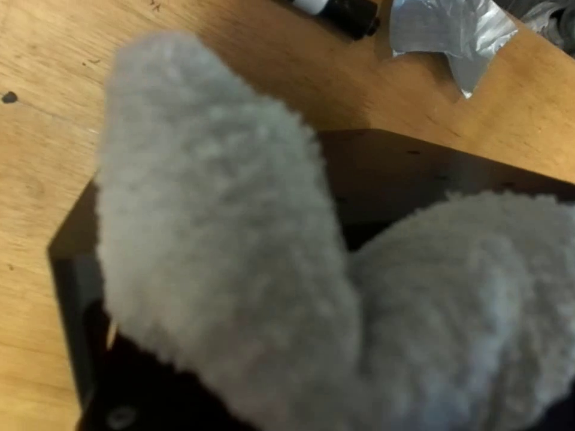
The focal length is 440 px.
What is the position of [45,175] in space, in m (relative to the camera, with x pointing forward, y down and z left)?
(0.202, -0.019, 0.114)

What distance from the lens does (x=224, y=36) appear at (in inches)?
7.98

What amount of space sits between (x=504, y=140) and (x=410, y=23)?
9.5 centimetres

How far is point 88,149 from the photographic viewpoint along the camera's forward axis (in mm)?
203

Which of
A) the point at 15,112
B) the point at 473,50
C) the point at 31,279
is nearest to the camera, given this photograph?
the point at 15,112

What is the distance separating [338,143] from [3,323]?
190 mm

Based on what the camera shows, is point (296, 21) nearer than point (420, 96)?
Yes

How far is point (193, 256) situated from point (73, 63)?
0.495ft

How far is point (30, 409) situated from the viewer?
0.237 metres

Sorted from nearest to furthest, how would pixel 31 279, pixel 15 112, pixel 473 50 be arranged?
pixel 15 112 → pixel 31 279 → pixel 473 50

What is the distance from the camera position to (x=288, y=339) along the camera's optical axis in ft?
0.245

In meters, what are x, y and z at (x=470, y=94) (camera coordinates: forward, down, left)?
(0.234, -0.063, -0.095)

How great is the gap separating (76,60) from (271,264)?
0.527 feet

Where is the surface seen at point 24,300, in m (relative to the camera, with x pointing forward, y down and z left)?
(0.217, 0.043, 0.133)

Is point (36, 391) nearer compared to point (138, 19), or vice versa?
point (138, 19)

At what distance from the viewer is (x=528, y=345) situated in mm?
79

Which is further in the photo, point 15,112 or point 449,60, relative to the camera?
point 449,60

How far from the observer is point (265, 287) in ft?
0.261

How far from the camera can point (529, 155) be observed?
268mm

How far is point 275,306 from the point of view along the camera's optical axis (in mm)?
78

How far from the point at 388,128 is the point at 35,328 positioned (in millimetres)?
214

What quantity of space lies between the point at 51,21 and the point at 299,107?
0.382 feet

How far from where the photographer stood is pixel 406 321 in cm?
7.7
